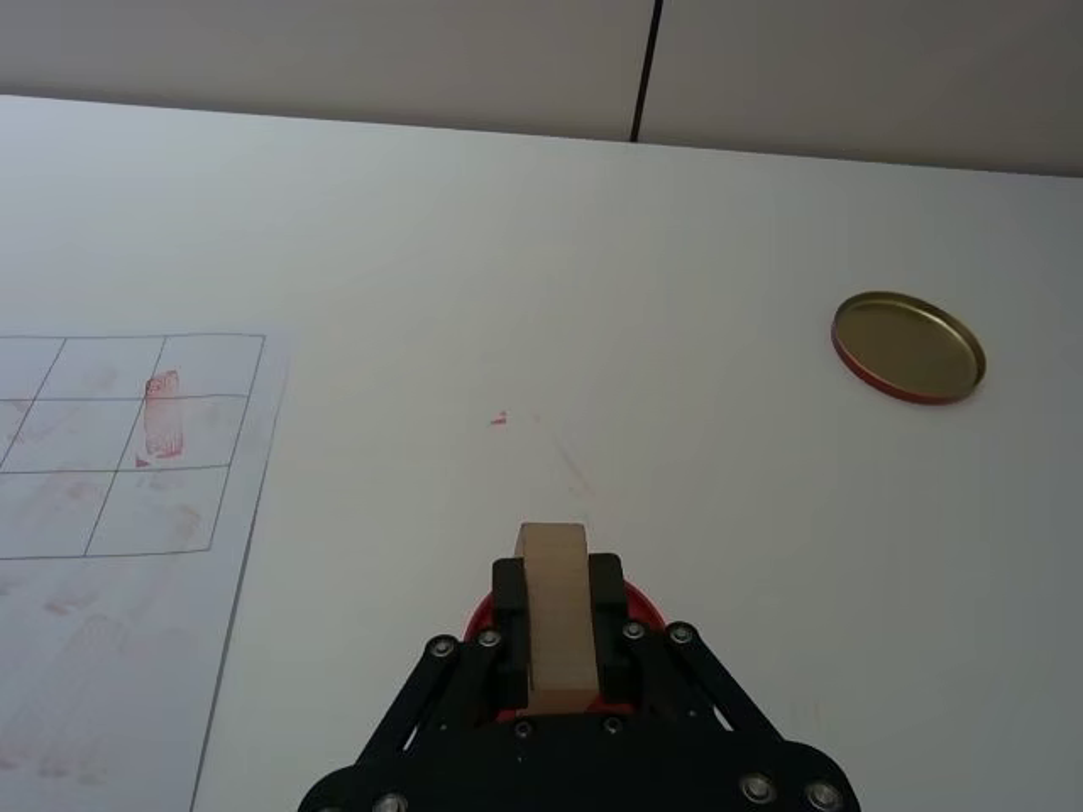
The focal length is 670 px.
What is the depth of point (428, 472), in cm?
25.6
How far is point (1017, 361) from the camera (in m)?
0.315
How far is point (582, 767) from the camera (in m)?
0.108
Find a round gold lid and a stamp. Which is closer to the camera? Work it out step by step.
Round gold lid: pixel (907, 344), depth ≈ 31.3 cm
Stamp: pixel (555, 613), depth ≈ 16.3 cm
Compare the depths: 16.3 < 31.3
Closer: stamp
